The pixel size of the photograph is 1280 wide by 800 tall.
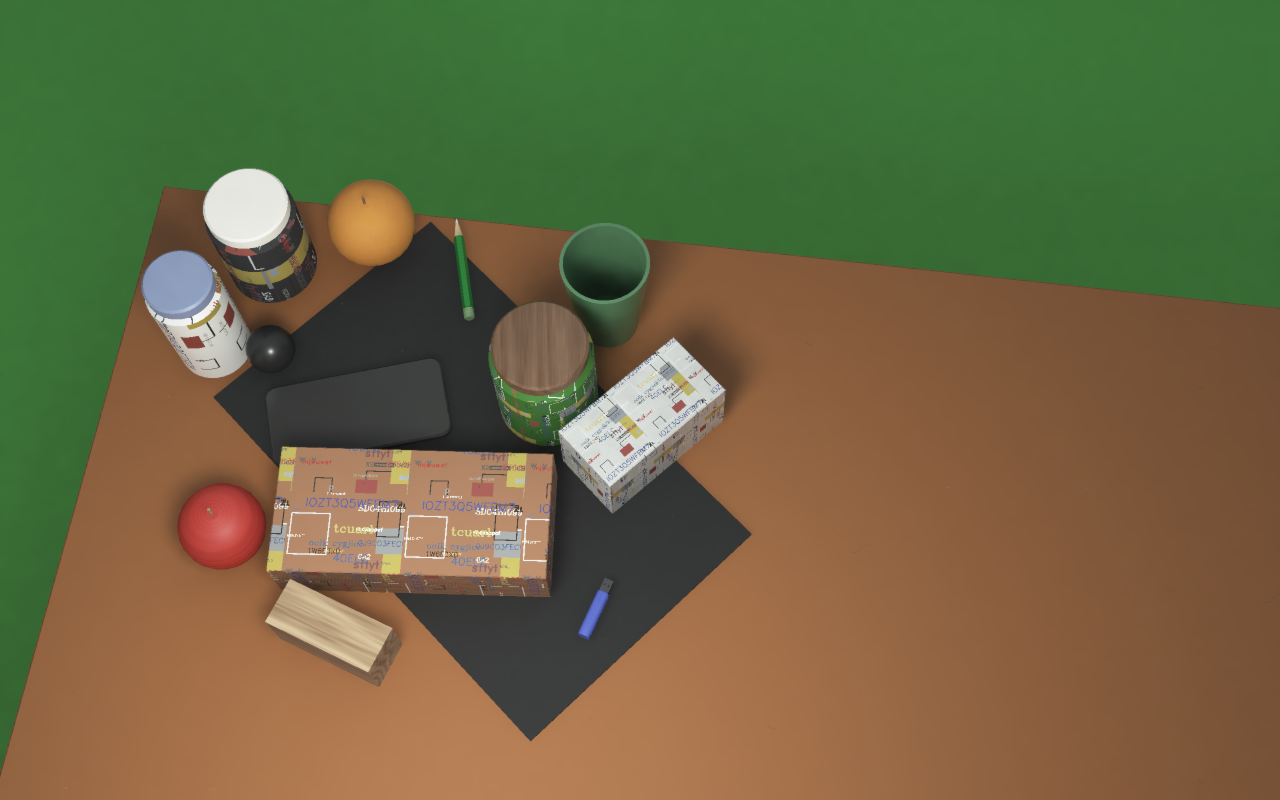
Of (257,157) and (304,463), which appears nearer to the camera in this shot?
(304,463)

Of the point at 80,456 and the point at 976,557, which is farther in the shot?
the point at 80,456

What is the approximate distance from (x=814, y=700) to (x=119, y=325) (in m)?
1.222

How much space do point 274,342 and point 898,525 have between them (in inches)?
22.02

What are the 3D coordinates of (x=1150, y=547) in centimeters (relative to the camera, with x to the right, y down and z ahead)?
(43.1, 12.4, 135.1)

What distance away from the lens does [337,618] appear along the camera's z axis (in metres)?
1.282

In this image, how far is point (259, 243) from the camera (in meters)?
1.351

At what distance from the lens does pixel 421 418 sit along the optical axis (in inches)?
54.88

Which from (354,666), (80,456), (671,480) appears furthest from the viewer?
(80,456)

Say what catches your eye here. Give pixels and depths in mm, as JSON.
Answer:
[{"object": "box", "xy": [414, 521], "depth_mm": 1307}, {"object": "cup", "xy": [605, 277], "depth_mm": 1419}]

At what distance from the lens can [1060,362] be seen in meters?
1.418

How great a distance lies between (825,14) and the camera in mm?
2305

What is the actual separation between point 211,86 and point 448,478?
1.169 m

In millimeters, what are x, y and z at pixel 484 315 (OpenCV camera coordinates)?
(-140, -76, 1440)

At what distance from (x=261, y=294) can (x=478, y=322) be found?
0.194m

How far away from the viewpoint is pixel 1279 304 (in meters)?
2.119

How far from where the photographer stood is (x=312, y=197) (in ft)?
7.219

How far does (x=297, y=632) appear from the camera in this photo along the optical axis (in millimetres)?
1278
